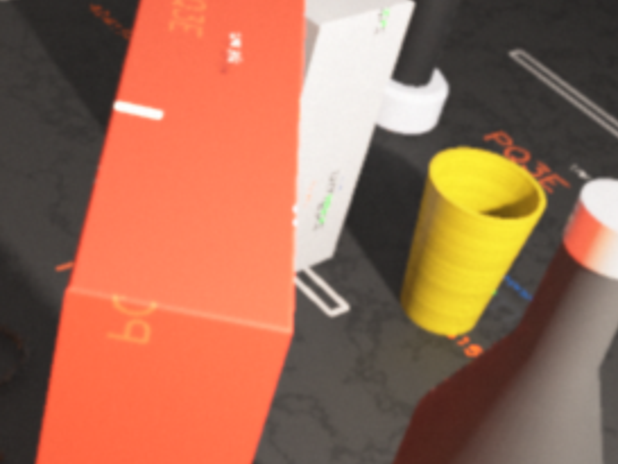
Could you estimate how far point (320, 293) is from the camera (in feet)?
2.704

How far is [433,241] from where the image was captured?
2.566ft

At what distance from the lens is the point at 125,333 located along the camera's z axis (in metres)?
0.335

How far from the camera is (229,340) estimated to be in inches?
13.22

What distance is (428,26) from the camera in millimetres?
956

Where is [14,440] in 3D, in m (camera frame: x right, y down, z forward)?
(-0.149, 0.106, 0.673)

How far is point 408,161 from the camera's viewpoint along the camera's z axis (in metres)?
0.971

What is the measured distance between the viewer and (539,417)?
17.31 inches

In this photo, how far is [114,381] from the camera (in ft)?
1.132

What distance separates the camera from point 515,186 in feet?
2.656
